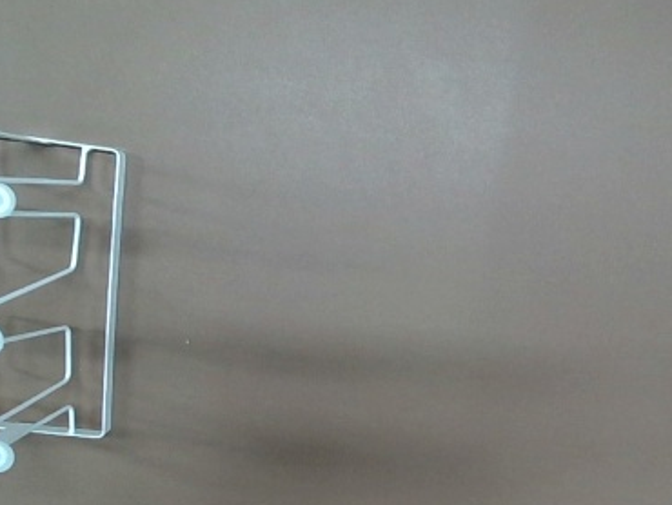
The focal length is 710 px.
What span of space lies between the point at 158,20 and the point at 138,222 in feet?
0.493

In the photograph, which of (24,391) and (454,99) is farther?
(24,391)

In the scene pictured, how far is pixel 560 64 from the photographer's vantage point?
0.537 meters

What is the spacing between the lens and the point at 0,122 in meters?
0.565

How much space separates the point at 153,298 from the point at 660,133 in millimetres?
416

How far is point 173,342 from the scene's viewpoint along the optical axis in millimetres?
569

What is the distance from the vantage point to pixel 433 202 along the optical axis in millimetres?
549

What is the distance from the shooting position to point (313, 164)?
553mm

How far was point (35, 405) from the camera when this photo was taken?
0.578m

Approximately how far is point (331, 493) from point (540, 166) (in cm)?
31.3

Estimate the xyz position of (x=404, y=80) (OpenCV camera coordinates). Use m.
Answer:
(0.053, -0.129, 0.545)

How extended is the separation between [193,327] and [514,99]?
307mm

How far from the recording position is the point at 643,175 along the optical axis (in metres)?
0.538

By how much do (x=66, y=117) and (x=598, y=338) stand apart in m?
0.447

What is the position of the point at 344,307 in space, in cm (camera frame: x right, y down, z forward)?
(0.7, 4.4, 55.9)

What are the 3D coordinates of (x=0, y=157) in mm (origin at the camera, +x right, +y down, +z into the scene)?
(-253, -71, 567)

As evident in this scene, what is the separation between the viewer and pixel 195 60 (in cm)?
55.3

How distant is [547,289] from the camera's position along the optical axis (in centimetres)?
54.8

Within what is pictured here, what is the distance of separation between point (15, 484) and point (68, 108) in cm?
30.5
